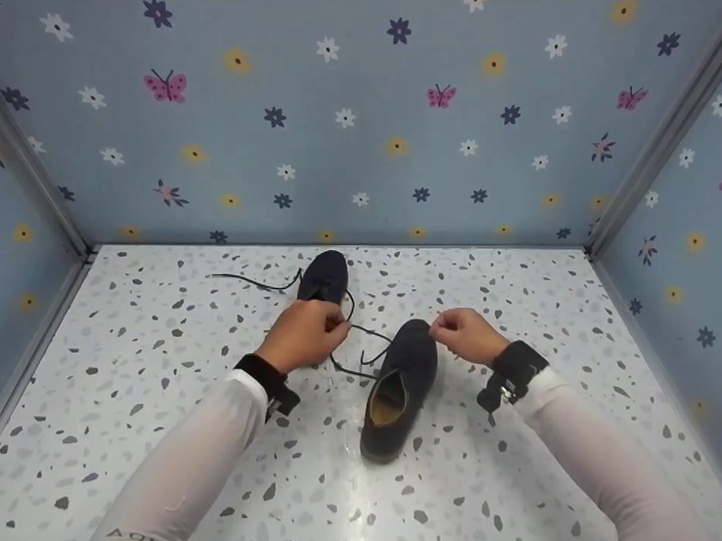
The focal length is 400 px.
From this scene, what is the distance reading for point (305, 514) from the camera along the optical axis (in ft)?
1.856

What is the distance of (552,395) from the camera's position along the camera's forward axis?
18.84 inches

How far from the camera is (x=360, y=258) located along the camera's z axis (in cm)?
91.0

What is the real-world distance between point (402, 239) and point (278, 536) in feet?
2.069

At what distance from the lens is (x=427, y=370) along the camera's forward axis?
26.23 inches

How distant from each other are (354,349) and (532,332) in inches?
14.28

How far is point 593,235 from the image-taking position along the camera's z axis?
98.1cm

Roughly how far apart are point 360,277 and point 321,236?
15.0 centimetres

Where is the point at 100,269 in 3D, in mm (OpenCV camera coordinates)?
(-519, -1, 852)

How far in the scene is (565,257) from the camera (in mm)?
944

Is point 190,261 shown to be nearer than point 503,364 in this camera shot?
No

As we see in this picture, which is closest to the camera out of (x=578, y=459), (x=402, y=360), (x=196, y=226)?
(x=578, y=459)

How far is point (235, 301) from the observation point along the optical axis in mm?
812

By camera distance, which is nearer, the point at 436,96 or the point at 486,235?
the point at 436,96

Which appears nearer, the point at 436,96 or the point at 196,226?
the point at 436,96

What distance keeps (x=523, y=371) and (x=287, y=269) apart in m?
0.536

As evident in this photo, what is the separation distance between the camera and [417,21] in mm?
638

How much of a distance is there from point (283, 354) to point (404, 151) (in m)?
0.480

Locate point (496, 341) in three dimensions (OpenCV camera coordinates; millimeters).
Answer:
(193, 101, 557)

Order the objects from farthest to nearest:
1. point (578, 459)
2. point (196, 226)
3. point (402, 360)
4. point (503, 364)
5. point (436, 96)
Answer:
point (196, 226)
point (436, 96)
point (402, 360)
point (503, 364)
point (578, 459)

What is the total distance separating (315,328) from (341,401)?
203 mm

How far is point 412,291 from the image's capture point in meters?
0.852

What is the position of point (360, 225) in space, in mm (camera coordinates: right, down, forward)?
(-1, -104, 927)
